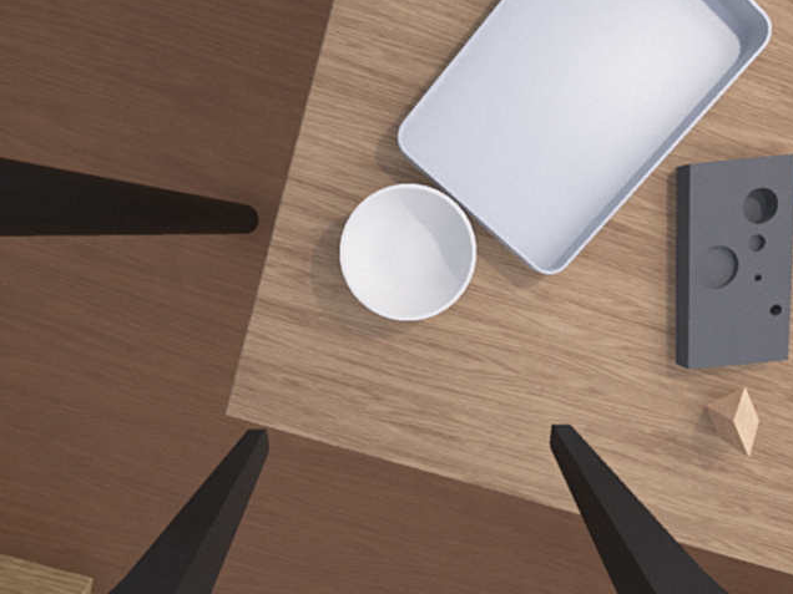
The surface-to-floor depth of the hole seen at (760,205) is 12 millimetres.
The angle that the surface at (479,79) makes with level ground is 0°.
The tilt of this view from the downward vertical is 9°.
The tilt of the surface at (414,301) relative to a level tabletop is 46°.
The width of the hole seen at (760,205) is 32 millimetres.
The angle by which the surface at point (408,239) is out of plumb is 90°.
